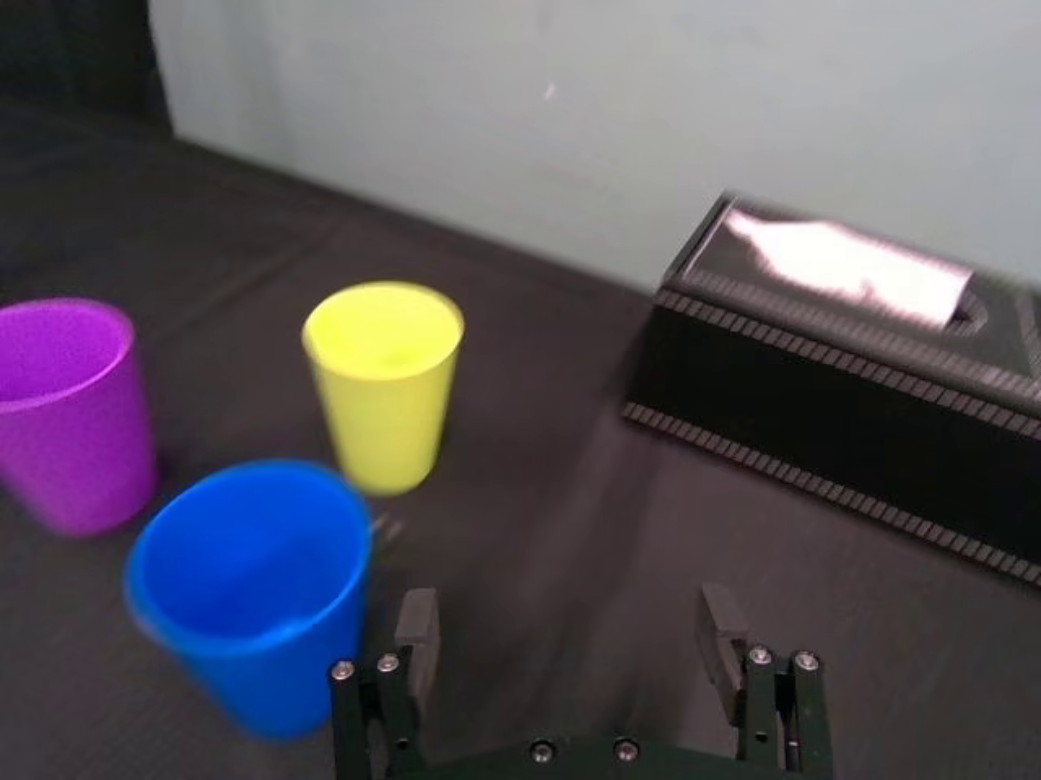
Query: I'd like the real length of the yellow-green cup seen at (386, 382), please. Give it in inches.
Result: I make the yellow-green cup seen at (386, 382) about 3.7 inches.
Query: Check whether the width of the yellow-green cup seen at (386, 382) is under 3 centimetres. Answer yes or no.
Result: No
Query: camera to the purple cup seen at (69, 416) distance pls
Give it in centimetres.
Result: It's about 22.4 centimetres away.
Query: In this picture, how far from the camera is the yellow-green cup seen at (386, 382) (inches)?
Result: About 9.8 inches from the camera.
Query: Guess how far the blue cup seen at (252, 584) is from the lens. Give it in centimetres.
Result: Maybe 23.0 centimetres.
